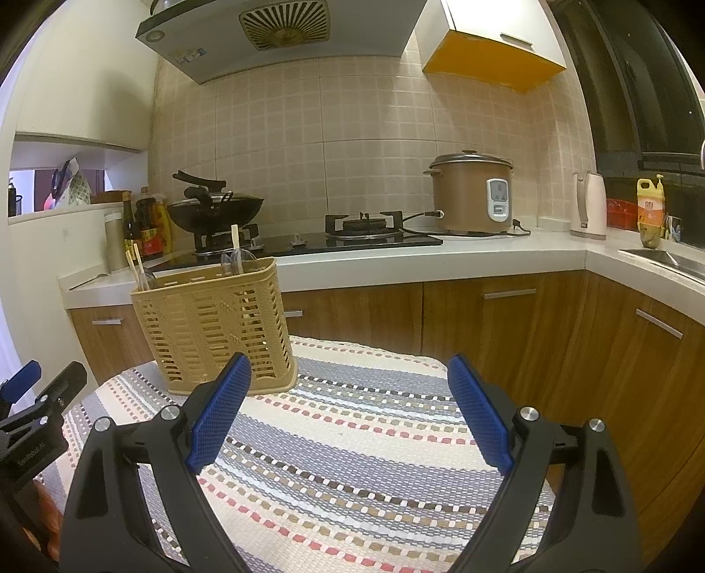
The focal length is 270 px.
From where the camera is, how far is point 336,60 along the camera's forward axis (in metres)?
0.824

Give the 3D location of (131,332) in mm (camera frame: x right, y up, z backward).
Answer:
(-542, -112, -502)

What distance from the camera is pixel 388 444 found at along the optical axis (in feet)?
0.689

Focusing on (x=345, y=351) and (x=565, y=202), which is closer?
(x=345, y=351)

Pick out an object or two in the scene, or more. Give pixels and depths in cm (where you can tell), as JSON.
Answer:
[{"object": "kettle", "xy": [588, 205]}, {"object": "brown rice cooker", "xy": [472, 194], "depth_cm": 68.2}, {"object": "sink", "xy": [665, 258]}, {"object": "cloth", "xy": [353, 463], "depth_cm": 19.3}]

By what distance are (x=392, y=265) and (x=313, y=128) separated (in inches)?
29.87

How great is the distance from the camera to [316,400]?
0.908 feet

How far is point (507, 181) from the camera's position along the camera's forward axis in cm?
66.3

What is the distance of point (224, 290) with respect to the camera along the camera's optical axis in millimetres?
250

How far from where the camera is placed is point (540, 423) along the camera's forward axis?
60 mm

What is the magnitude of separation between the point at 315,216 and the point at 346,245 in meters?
0.508

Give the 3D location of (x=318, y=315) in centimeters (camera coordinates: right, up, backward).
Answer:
(-6.2, -5.4, -50.3)

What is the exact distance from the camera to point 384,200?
3.305 feet

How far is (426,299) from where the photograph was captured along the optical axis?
50.8cm

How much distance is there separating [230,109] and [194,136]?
19.2 cm

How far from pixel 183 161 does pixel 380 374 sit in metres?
1.158

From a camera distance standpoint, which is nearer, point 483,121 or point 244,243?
point 244,243

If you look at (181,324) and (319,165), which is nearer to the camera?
(181,324)
